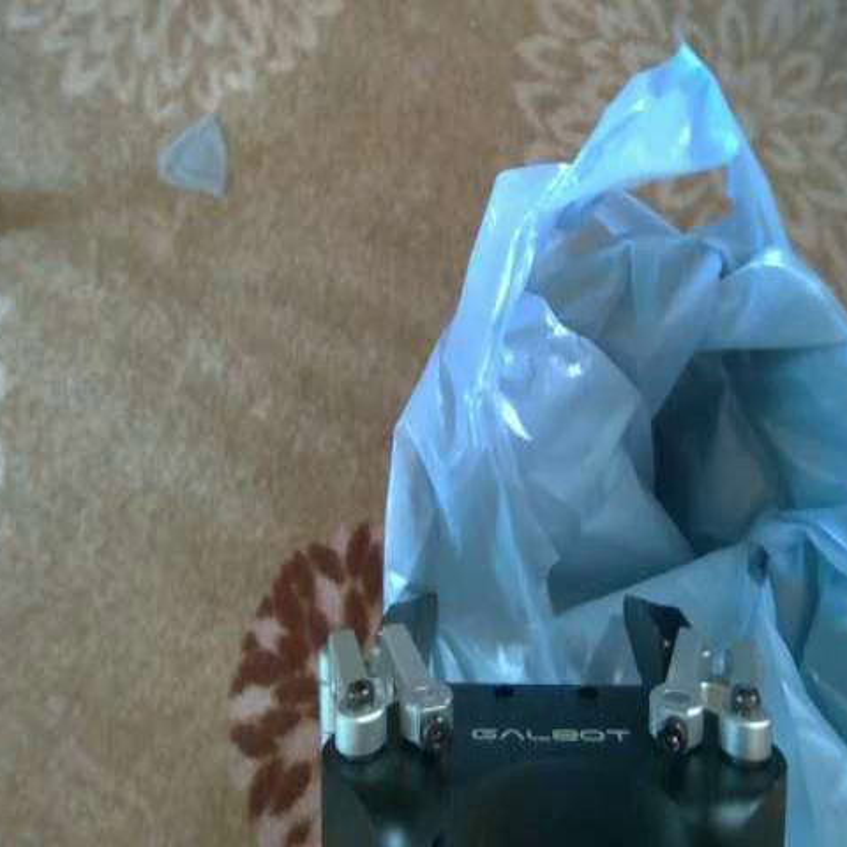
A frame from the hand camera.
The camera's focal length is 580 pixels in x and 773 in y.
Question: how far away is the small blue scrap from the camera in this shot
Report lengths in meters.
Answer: 0.493

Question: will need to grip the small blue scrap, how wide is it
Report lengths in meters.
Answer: 0.059

